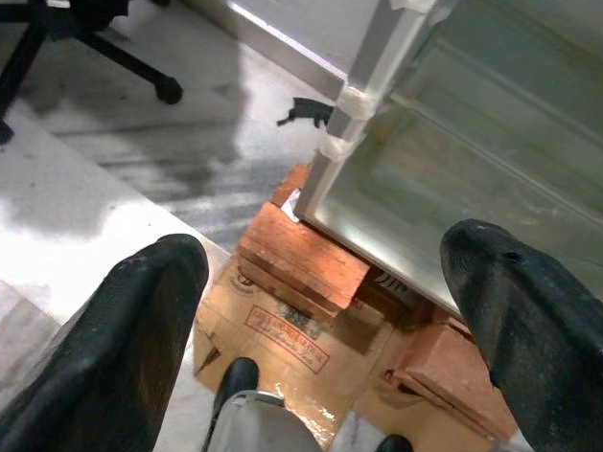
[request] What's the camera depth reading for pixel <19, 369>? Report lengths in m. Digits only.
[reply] 0.645
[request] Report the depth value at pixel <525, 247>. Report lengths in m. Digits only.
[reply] 0.077
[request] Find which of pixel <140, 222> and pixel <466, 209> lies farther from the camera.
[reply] pixel <140, 222>
